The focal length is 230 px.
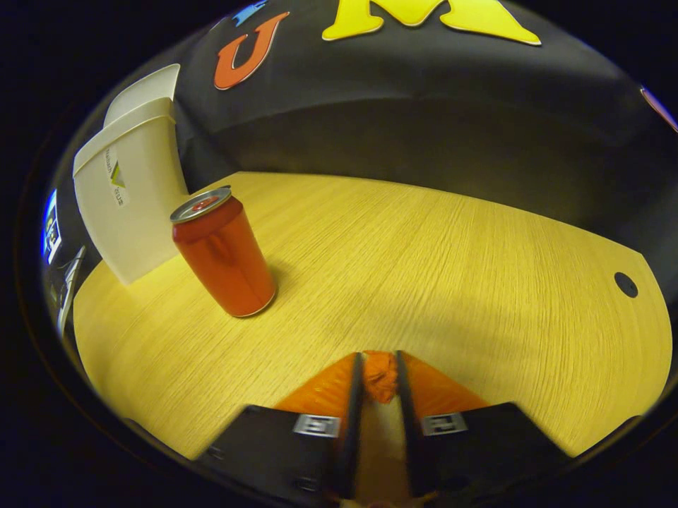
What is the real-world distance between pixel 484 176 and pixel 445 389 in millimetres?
339

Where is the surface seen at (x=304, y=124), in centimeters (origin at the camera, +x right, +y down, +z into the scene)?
(-7.9, -28.4, 37.1)

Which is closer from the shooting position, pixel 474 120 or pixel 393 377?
pixel 393 377

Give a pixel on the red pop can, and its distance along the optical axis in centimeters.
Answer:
[223, 257], 15.0 centimeters

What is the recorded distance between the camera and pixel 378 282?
20.2cm

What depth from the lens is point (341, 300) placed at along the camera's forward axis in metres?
0.191

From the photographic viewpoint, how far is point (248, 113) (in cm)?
40.5

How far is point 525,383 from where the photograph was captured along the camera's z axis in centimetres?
9.3

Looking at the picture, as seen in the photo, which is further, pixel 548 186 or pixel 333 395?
pixel 548 186

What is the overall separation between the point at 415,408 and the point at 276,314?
14.5cm

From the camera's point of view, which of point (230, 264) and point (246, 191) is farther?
point (246, 191)

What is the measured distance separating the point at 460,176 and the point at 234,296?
359 mm

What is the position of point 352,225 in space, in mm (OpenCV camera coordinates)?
(16, -41, 285)

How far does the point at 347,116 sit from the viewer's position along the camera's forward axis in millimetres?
317

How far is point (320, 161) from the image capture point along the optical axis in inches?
17.12

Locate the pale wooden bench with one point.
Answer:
(463,268)

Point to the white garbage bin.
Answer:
[128,204]

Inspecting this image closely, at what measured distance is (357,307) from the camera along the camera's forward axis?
7.20 inches

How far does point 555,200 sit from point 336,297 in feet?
1.202

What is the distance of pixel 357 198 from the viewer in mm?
348
